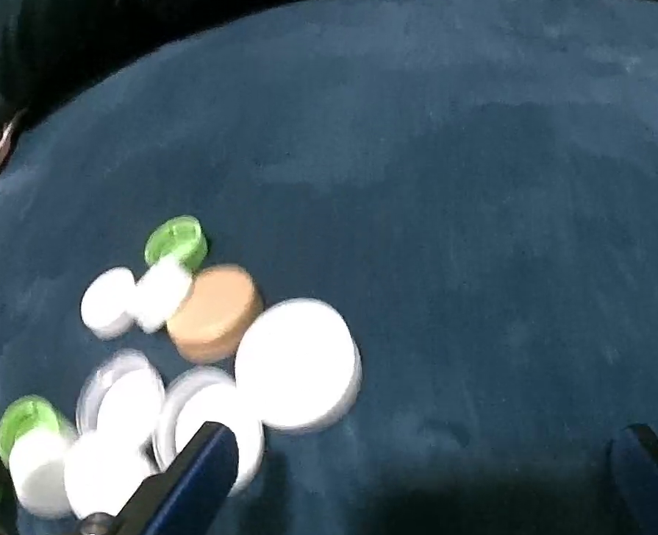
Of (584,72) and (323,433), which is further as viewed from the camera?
(584,72)

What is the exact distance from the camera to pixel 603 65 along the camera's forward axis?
235 mm

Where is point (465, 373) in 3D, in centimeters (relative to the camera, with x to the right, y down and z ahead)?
(4.3, 3.4, 13.6)

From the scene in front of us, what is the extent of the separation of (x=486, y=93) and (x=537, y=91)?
3.0cm

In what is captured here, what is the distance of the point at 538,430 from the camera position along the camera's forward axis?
11.7cm

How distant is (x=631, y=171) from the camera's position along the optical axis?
0.574 ft

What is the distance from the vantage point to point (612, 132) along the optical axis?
0.637ft

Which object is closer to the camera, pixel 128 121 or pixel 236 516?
pixel 236 516

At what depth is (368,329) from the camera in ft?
0.514

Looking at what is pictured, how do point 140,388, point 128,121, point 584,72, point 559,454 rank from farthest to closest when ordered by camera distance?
point 128,121 → point 584,72 → point 140,388 → point 559,454

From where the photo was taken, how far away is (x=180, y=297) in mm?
170

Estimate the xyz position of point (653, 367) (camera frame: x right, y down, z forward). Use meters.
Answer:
(0.104, 0.031, 0.116)

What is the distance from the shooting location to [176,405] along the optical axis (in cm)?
15.1

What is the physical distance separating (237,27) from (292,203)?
0.289 metres

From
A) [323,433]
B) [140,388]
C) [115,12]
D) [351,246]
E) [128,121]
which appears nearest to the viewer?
[323,433]

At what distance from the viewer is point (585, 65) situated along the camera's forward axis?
0.785ft

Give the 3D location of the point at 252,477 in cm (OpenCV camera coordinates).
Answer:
(-2.7, 6.5, 13.2)

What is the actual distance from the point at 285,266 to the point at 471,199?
0.275ft

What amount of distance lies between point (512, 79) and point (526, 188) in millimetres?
101

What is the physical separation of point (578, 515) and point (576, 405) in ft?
0.113

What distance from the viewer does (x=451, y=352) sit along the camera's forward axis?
0.142 metres

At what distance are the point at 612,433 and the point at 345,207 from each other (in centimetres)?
14.3
